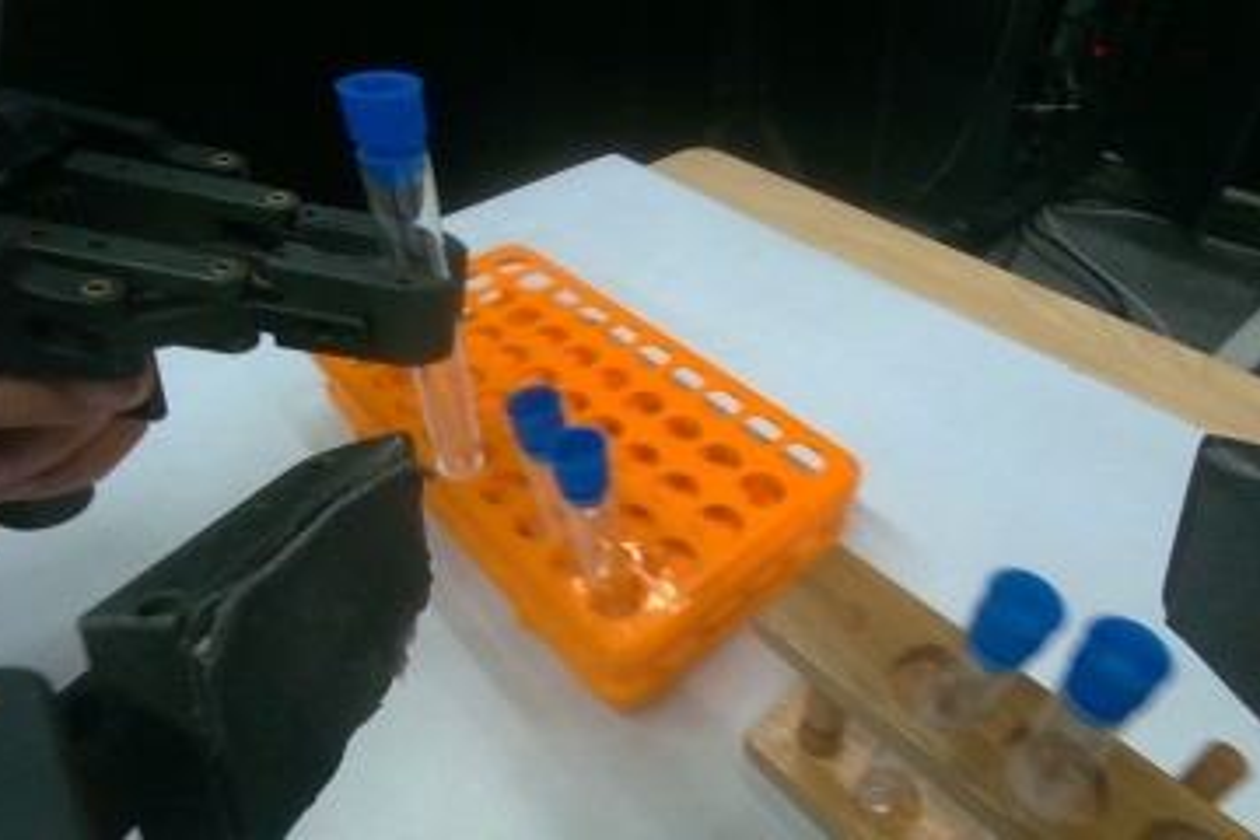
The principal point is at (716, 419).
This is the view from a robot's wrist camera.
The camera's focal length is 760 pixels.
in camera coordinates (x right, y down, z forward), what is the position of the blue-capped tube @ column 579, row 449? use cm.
(-3.7, 0.8, 20.6)
